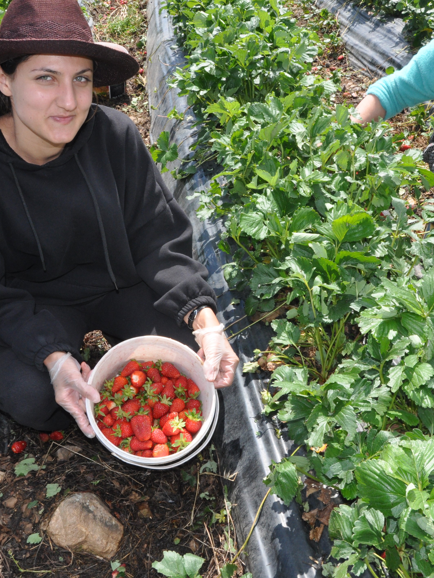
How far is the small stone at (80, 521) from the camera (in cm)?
198.1
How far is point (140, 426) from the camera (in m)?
2.014
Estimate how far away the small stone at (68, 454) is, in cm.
226.8
